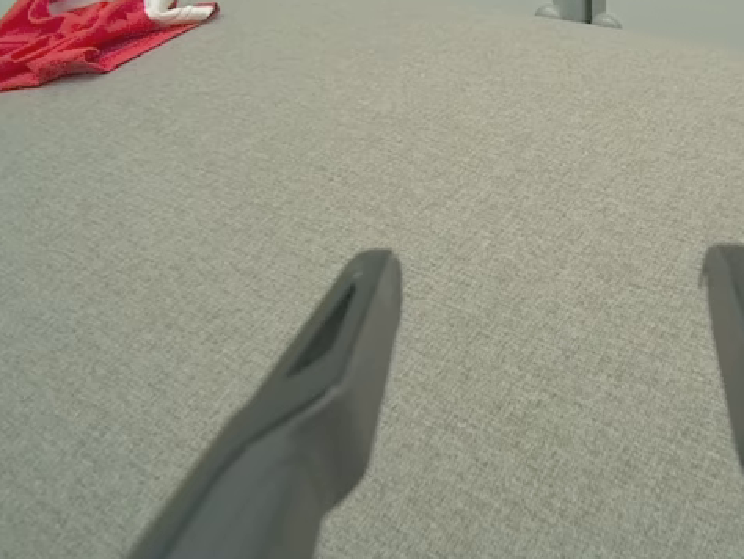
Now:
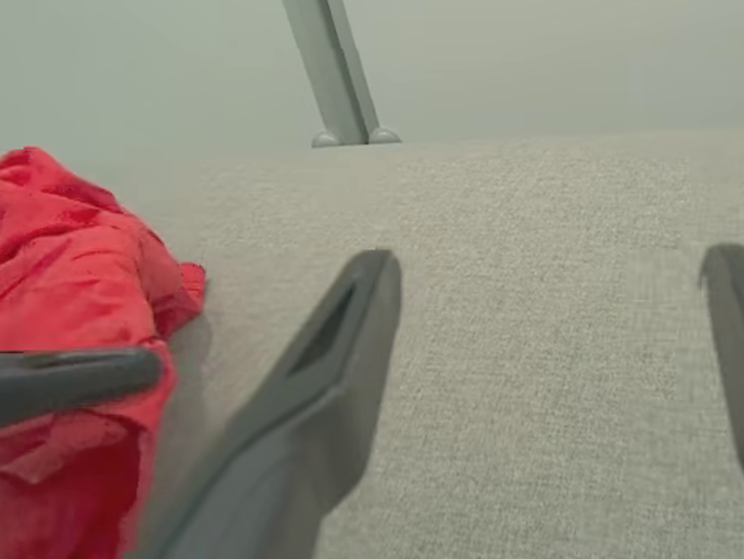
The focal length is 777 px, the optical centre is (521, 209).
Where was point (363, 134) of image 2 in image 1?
[587, 13]
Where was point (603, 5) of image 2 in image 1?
out of view
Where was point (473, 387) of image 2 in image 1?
hidden
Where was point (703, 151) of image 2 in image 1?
out of view
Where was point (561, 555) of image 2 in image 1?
out of view
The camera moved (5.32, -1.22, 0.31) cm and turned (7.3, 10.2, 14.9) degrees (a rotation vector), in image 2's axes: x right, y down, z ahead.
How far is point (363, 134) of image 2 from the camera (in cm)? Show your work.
Same point in image 1: (587, 13)
Lens distortion: small
Corrected for the turn = (587, 13) rotated by (-7.3, -10.2, -14.9) degrees = (411, 122)
Disparity in x = 411 - 363 = 48 px
Pixels from centre = 411 - 521 = -110 px
Depth = (focal length × move right - pixels from centre × move ahead) / disparity = (777 × 5.32 - (-110) × 0.31) / 48 = (4133.64 - (-34.1)) / 48 = 4167.74 / 48 = 86.8 cm
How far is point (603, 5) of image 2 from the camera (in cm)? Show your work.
Same point in image 1: out of view, so can't triangulate
Depth by eye ≈ 71.3 cm
